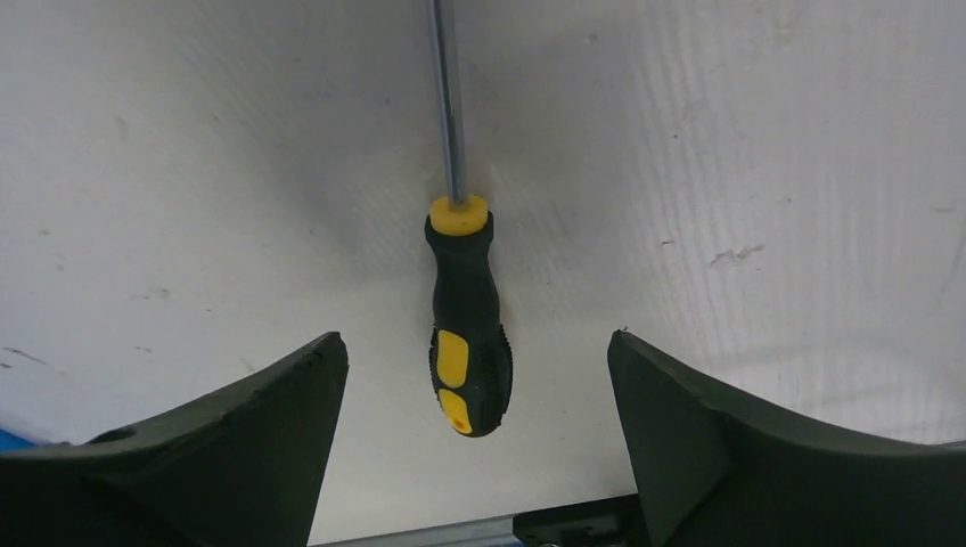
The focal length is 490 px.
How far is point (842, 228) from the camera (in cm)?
15.7
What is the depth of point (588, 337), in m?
0.19
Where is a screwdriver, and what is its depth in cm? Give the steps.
Position in the image: (471, 359)
Opposite edges: (426, 221), (492, 215)
Size in the image = sqrt((492 - 426)^2 + (221 - 215)^2) = 66 px
Physical size ≈ 2.0 cm
Depth = focal length * physical size / size in the image = 490 * 2.0 / 66 = 14.8 cm
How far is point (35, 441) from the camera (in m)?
0.26
